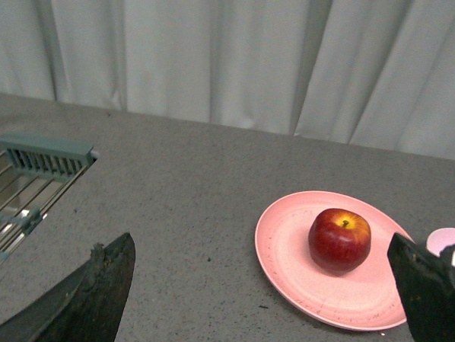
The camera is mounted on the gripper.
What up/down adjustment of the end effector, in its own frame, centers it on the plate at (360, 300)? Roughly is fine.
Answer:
Down 10 in
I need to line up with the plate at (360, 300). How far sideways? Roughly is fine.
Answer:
Right 6 in
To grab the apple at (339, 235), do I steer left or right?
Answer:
Right
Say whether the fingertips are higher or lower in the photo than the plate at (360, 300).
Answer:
Higher
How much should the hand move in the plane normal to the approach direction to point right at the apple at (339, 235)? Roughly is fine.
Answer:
Right 5 in; down 6 in
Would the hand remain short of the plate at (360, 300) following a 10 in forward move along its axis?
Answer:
No
